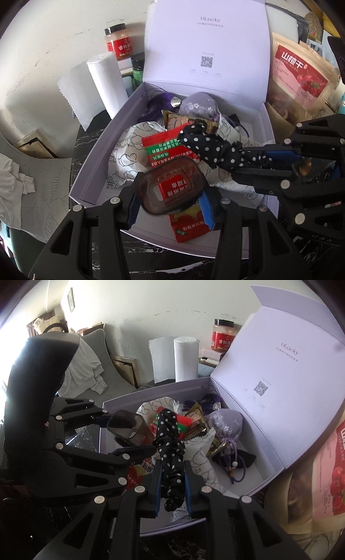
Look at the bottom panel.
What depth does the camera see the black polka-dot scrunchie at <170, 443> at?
around 0.118 m
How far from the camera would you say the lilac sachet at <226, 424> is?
around 0.180 m
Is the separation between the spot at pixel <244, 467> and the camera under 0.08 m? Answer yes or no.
no
